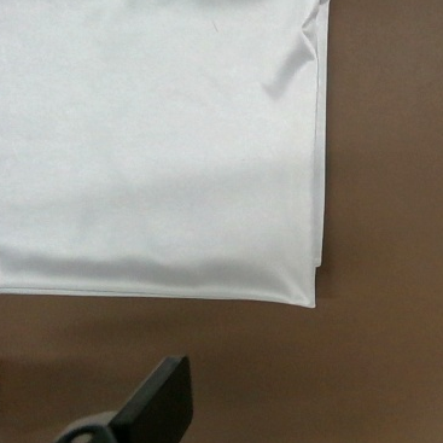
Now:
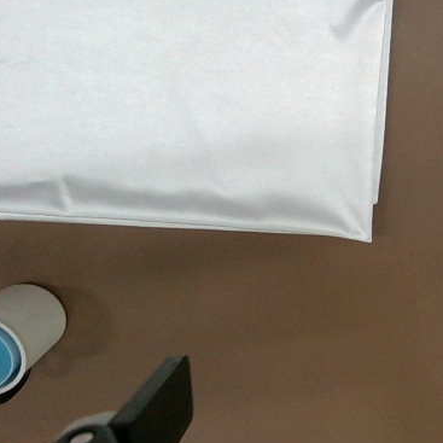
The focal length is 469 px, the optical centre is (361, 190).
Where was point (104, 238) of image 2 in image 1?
[39, 308]
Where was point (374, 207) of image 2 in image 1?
[318, 270]
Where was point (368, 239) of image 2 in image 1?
[311, 304]
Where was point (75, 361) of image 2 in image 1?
[9, 440]
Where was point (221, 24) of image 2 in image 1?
[151, 88]
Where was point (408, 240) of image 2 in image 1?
[356, 303]
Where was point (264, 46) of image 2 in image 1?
[196, 108]
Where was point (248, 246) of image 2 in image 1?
[188, 313]
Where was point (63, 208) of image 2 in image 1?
out of view
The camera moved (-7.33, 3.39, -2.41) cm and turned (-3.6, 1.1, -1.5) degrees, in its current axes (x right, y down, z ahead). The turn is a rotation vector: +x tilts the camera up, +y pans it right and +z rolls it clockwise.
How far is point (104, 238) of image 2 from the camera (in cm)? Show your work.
Match in image 1: (39, 308)
Lens distortion: too large to triangulate
Depth by eye ≈ 54.3 cm
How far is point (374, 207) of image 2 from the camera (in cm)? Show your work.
Match in image 1: (318, 270)
Lens distortion: small
Corrected for the turn = (318, 270) rotated by (3.6, -1.1, 1.5) degrees = (308, 239)
Parallax in x = 308 - 374 = -66 px
Pixels from centre = 308 - 361 = -53 px
Depth = (focal length · move right - pixels from centre · move ahead) / parallax = (469 · (-7.33) - (-53) · (-2.41)) / (-66) = (-3437.77 - 127.73) / (-66) = -3565.5 / (-66) = 54.0 cm
